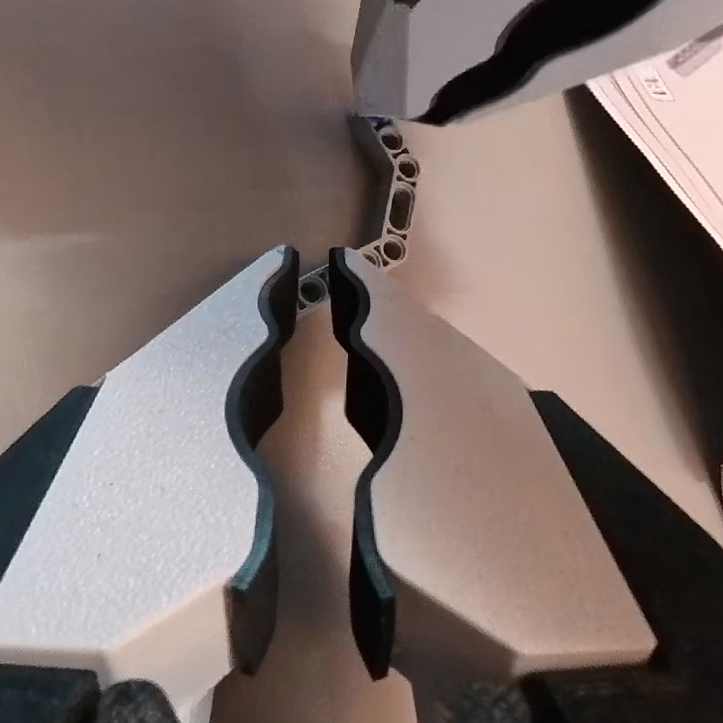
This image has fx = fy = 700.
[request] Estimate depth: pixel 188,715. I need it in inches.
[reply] about 3 inches
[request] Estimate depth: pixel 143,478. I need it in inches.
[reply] about 3 inches
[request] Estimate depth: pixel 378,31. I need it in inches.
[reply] about 4 inches
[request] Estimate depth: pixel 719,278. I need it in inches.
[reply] about 9 inches
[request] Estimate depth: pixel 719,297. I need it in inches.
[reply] about 9 inches
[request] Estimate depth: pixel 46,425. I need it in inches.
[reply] about 3 inches
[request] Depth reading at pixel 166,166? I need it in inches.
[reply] about 6 inches
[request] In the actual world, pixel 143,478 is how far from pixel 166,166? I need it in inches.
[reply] about 4 inches
